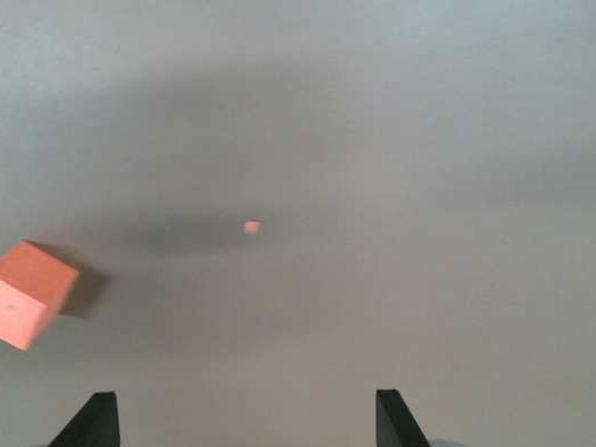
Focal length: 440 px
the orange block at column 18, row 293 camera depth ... 0.375 metres
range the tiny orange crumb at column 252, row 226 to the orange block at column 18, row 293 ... 0.218 metres
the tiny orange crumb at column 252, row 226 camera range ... 0.400 metres
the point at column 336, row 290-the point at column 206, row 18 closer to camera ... the point at column 206, row 18
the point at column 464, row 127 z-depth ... 0.356 metres
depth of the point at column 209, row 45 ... 0.342 metres
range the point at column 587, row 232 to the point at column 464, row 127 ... 0.146 metres
